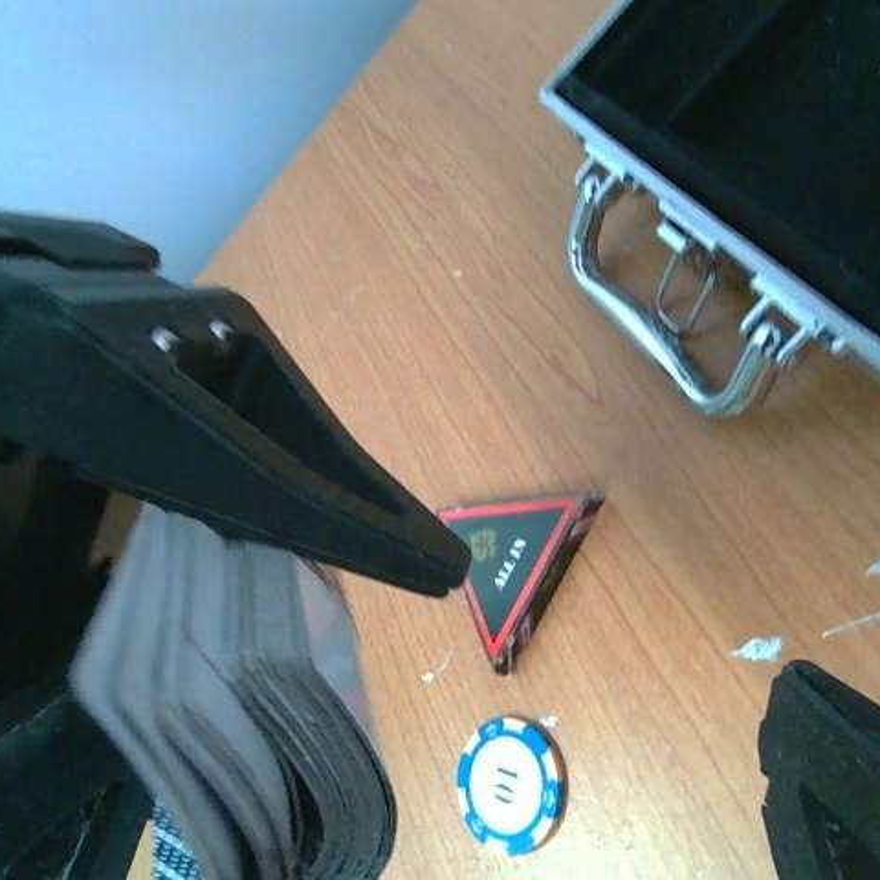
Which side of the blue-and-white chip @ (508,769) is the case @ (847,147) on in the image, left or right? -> right
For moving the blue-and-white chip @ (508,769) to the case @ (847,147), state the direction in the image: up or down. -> up
